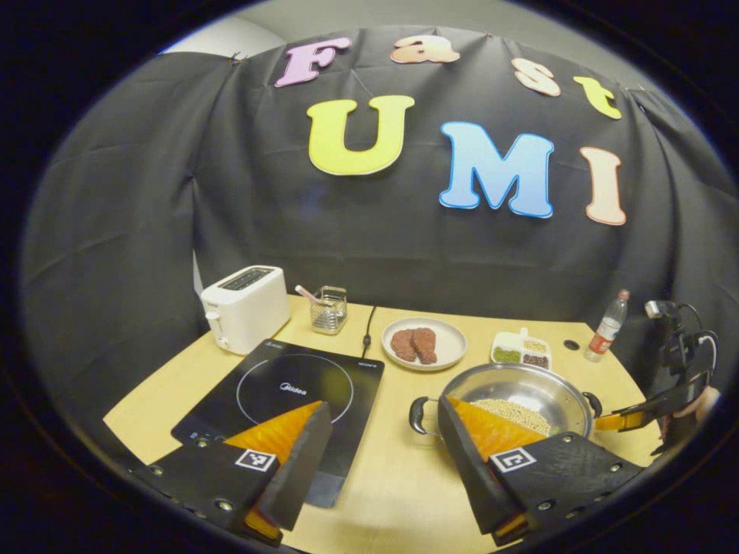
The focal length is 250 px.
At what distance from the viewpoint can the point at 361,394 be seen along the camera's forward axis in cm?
37.8

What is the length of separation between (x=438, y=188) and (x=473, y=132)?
0.236 m

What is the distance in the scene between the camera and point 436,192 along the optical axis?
652 millimetres

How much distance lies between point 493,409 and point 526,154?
0.768 m

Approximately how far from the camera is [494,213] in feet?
2.086

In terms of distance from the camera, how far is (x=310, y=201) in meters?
0.743

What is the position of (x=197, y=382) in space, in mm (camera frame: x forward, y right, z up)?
(396, -386, -258)

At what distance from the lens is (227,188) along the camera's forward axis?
2.580 feet

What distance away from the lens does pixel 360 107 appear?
592 millimetres

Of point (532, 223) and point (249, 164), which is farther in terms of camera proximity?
point (249, 164)

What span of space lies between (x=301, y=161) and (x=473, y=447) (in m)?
0.842

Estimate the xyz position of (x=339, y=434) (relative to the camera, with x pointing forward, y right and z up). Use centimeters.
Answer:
(29.1, -5.0, -26.1)

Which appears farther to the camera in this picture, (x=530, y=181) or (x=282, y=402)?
(x=530, y=181)

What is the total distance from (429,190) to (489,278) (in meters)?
0.361

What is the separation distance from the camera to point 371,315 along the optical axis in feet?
2.396

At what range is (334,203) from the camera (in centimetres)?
72.9

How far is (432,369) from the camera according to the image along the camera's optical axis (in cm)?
47.9

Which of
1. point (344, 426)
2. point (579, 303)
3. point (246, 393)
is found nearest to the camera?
point (344, 426)

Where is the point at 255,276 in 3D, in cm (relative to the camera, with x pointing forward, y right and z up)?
(59.0, -29.4, 0.3)

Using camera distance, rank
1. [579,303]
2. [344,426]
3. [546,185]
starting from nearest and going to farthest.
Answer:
[344,426], [546,185], [579,303]

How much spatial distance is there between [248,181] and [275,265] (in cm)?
37.4

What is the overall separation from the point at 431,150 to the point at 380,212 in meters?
0.264

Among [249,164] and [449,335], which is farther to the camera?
[249,164]
